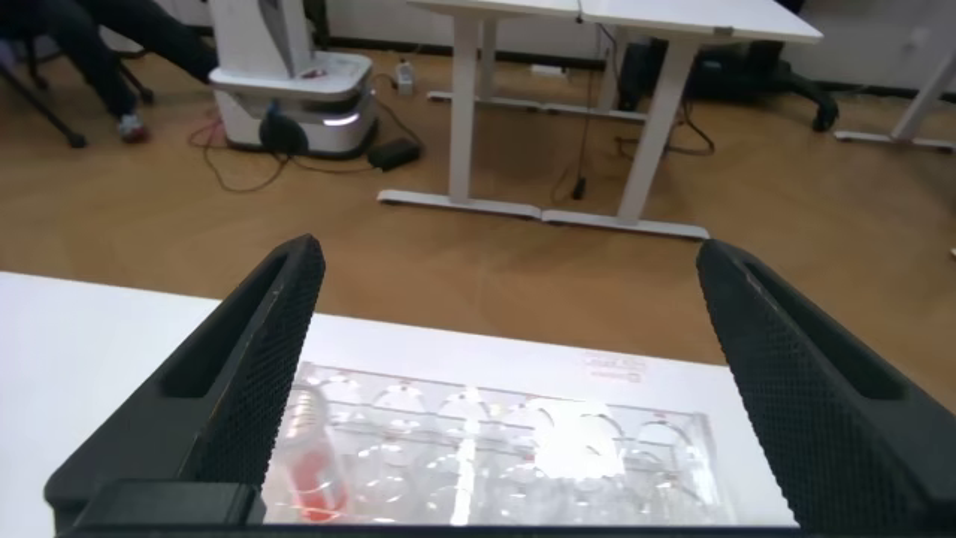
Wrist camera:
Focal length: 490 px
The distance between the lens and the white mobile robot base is 177.5 cm.
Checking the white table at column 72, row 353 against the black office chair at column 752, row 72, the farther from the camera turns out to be the black office chair.
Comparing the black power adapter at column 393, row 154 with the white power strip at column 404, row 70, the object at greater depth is the white power strip.
